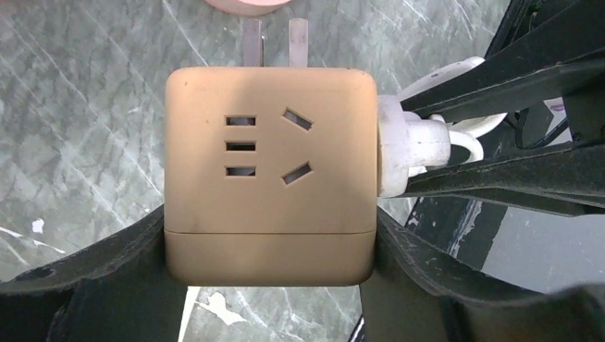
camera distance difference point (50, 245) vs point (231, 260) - 0.131m
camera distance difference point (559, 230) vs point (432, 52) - 0.124m
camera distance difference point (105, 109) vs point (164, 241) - 0.129m
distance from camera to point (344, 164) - 0.101m
